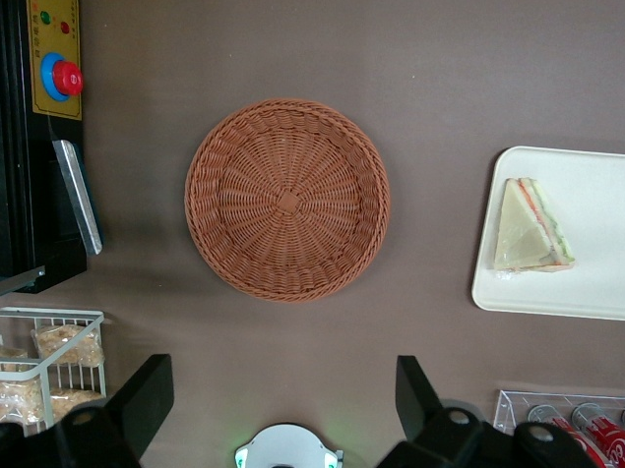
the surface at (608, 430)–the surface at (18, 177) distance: 0.938 m
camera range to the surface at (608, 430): 0.616 m
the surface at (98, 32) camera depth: 0.554 m
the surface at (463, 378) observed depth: 0.664 m
